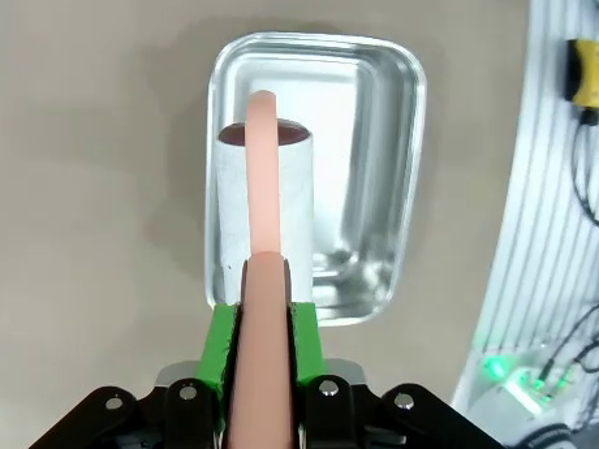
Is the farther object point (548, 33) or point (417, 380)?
point (548, 33)

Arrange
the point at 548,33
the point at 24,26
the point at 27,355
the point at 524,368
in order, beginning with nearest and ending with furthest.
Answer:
the point at 24,26 → the point at 27,355 → the point at 548,33 → the point at 524,368

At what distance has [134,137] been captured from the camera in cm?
30.0

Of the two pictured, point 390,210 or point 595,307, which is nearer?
point 390,210

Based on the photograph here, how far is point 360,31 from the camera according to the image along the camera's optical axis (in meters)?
0.306

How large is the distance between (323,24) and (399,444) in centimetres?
27.2

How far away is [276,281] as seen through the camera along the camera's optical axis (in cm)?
15.5

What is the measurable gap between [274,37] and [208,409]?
0.667 ft

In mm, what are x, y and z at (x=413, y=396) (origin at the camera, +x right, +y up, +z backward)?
(28, -41, -106)

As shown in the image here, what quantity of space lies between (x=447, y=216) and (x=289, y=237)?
215mm

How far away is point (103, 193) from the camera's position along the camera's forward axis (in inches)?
12.15

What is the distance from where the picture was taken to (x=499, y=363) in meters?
0.639

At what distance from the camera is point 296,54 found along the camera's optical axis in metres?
0.294

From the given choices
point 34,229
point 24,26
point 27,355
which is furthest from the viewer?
point 27,355

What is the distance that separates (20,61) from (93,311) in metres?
0.194

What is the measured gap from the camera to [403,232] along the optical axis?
11.84 inches

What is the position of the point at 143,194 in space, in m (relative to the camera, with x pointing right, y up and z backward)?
(-0.108, 0.020, -0.315)

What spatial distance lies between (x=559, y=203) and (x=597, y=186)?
7.8 centimetres

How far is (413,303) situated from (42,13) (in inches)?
14.28

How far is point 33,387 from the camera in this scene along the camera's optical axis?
35.0cm

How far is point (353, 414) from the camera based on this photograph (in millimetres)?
100

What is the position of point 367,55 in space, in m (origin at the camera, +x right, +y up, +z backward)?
(0.046, 0.109, -0.293)

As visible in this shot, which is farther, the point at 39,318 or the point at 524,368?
the point at 524,368
